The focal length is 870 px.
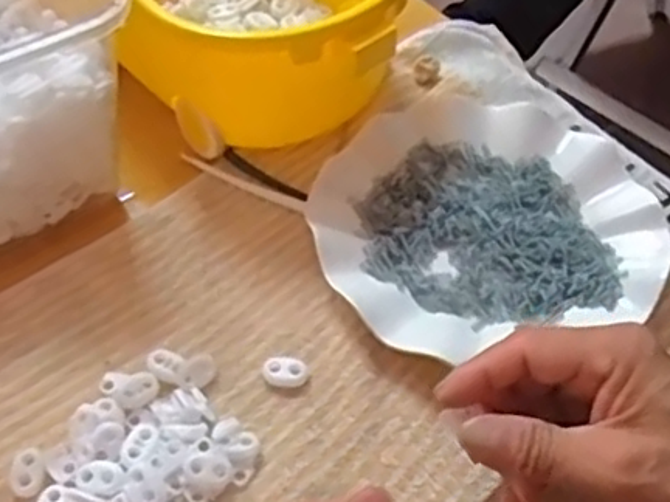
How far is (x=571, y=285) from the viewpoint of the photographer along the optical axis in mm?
456

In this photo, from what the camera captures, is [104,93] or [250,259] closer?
[104,93]

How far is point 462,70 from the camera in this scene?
1.881 feet

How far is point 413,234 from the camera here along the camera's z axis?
18.81 inches

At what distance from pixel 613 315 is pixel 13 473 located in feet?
0.99

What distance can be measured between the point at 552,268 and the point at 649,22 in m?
1.12

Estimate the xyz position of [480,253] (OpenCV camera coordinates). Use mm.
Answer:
(79, 1, 476)

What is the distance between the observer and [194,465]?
39.2 centimetres

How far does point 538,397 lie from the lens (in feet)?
1.25

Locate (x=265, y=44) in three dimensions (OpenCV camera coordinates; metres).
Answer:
(-0.035, -0.105, 0.441)

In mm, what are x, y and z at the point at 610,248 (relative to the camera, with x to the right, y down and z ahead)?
(149, -1, 472)

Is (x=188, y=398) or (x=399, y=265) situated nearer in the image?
(x=188, y=398)

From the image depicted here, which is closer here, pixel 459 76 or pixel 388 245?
pixel 388 245

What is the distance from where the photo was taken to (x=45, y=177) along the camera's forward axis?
1.453 ft

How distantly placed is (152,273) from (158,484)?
0.12 metres

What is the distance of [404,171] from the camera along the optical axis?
19.71 inches

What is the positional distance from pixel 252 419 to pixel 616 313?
19.2 centimetres

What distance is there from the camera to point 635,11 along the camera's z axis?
4.733 ft

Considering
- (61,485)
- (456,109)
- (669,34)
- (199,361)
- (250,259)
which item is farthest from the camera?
(669,34)

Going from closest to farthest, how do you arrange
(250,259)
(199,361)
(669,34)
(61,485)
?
(61,485) → (199,361) → (250,259) → (669,34)

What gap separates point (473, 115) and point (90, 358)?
0.26 m

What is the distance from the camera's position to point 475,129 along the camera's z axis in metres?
0.52

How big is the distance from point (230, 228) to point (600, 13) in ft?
3.03
